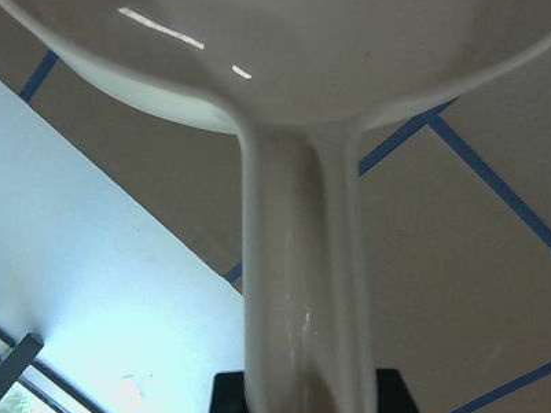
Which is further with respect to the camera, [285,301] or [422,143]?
[422,143]

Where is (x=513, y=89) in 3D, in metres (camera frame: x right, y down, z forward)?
(0.160, -0.079, 0.432)

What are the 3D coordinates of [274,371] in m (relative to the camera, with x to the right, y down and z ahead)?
(0.000, 0.035, 0.135)

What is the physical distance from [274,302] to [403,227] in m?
0.379

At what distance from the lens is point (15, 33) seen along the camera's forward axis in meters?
0.498

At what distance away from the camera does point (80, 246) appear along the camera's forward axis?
1612mm

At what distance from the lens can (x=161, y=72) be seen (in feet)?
0.692

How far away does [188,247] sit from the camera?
56.6 cm

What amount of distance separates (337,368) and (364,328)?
0.012 metres

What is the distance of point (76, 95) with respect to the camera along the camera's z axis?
51.2cm

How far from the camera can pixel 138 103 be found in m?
0.176

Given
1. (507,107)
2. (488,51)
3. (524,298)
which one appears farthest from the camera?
(524,298)

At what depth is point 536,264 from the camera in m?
0.493

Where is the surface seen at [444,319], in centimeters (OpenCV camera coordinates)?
(14.1, 9.4, 54.0)

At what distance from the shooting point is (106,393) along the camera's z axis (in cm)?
190.4

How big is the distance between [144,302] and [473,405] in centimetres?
119.7

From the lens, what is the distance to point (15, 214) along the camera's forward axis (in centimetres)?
161.7

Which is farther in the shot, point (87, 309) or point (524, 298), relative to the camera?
point (87, 309)

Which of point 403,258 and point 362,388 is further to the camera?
point 403,258

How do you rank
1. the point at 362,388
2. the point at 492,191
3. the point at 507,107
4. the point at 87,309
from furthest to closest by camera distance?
the point at 87,309, the point at 492,191, the point at 507,107, the point at 362,388

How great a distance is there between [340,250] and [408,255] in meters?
0.385

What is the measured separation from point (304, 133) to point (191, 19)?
8.6 centimetres

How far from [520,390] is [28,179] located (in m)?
1.299
